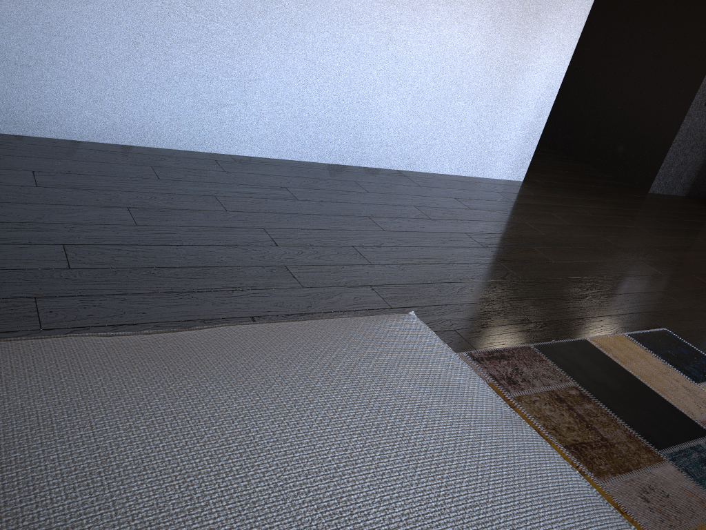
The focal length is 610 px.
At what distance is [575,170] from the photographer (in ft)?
16.7

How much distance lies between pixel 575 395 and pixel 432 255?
3.00 feet

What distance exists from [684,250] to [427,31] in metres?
2.02

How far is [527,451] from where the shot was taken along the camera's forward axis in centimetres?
93

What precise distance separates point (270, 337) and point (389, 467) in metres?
0.35

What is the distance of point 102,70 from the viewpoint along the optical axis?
8.54 feet

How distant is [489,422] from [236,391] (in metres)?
0.40

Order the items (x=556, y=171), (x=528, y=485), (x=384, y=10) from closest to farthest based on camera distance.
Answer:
1. (x=528, y=485)
2. (x=384, y=10)
3. (x=556, y=171)

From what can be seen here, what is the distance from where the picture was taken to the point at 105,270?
1790 mm

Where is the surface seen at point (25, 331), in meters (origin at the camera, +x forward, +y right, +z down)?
(1.45, -0.78, 0.15)

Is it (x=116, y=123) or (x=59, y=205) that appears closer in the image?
(x=59, y=205)

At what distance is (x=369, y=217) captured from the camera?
9.14ft

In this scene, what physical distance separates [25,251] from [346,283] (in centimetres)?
99

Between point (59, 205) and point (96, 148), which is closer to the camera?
point (59, 205)

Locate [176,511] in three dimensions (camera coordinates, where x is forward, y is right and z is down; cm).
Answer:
(63, -18, 25)

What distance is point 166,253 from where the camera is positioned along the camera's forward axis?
77.9 inches

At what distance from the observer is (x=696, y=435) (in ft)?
5.92

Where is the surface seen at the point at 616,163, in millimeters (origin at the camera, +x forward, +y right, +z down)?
(5303, 2281, -910)

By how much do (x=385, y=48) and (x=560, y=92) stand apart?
317 cm

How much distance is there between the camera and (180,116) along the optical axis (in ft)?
9.40

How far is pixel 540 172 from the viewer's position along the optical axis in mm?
4647

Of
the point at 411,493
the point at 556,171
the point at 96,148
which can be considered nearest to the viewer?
the point at 411,493

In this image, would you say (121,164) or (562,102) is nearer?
(121,164)
